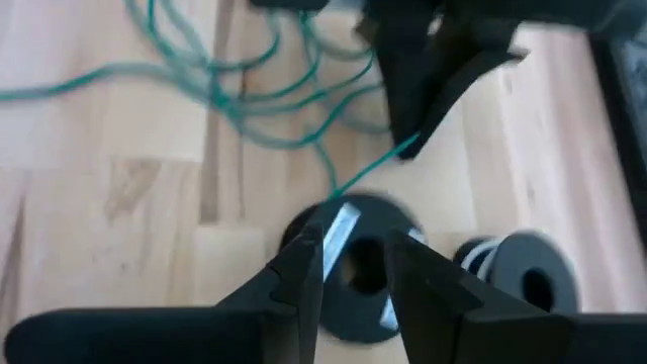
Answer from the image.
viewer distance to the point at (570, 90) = 30.5 cm
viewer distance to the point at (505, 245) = 18.2 cm
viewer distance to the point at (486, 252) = 20.6 cm
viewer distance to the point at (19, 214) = 13.4 cm
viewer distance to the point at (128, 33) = 17.0 cm
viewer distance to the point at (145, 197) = 15.3 cm
